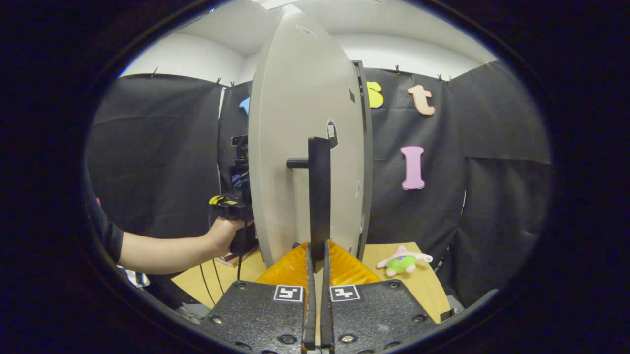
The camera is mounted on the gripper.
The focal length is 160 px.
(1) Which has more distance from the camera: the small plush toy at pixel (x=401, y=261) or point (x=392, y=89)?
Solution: point (x=392, y=89)
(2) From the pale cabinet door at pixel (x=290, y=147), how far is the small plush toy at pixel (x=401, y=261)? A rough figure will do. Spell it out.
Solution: sixty-five centimetres
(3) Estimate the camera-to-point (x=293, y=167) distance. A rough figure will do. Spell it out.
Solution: fourteen centimetres
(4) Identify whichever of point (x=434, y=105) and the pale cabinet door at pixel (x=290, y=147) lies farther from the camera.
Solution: point (x=434, y=105)
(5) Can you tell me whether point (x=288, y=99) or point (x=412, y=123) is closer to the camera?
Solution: point (x=288, y=99)
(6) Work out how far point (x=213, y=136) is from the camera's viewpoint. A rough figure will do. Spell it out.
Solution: ninety-one centimetres
